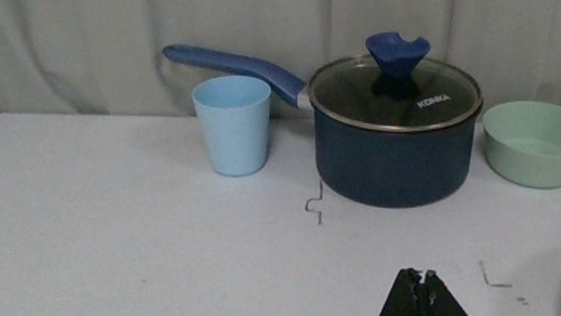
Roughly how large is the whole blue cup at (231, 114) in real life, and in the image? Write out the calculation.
Actual size ≈ 10.5 cm
Opposite edges: (231, 76), (231, 175)
Size in the image = 175 - 76 = 99 px
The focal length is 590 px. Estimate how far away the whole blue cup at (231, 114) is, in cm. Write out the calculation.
Depth = focal length * actual size / size in the image = 590 * 10.5 / 99 = 62.6 cm
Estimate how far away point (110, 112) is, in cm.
71.0
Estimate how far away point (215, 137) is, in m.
0.58
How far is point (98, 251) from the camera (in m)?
0.51
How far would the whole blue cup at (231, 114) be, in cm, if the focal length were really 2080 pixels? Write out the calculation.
Depth = focal length * actual size / size in the image = 2080 * 10.5 / 99 = 220.6 cm
